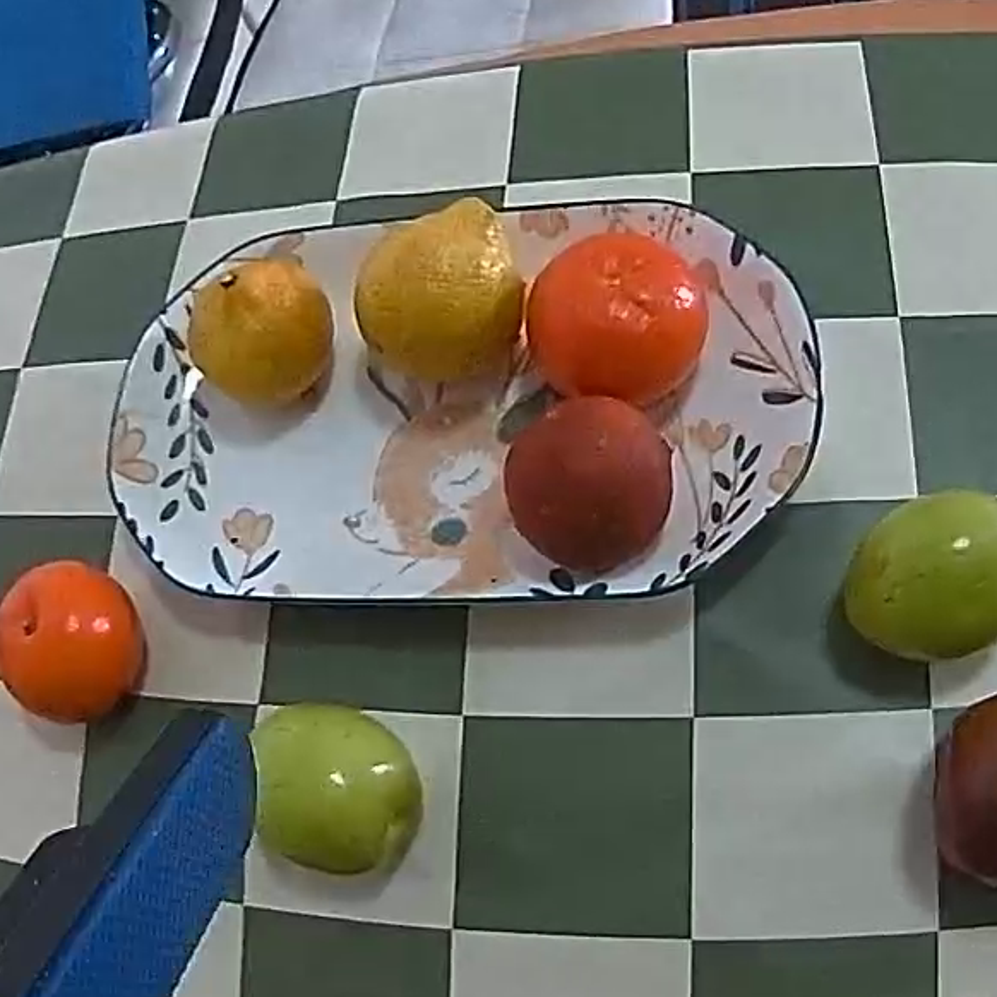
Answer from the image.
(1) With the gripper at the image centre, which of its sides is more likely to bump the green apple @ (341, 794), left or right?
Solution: left
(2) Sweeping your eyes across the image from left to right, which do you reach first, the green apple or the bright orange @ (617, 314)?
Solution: the green apple
